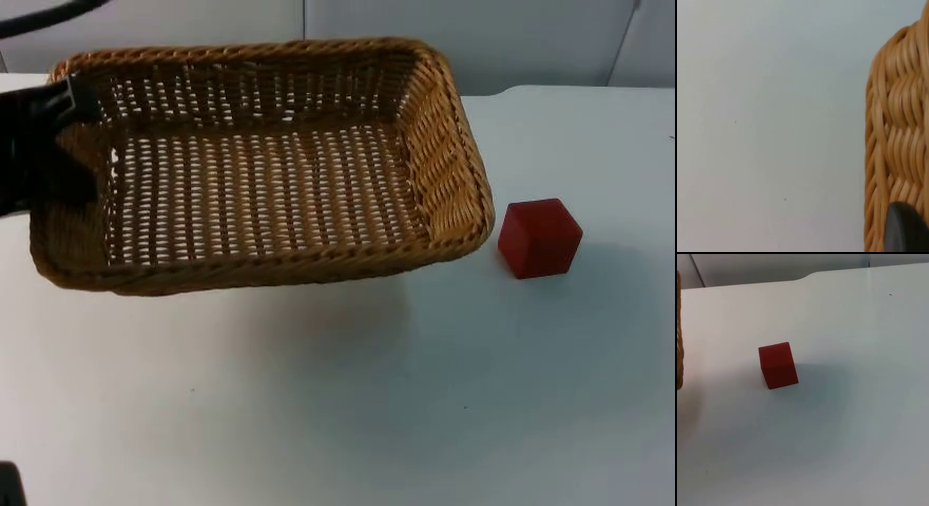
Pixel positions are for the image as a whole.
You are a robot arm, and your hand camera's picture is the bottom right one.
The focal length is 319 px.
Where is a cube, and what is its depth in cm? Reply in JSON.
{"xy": [778, 365], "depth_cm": 48.0}
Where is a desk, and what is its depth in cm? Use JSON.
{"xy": [897, 359], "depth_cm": 54.2}
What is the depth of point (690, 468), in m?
0.421
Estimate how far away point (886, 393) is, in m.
0.492
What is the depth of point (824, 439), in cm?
44.1
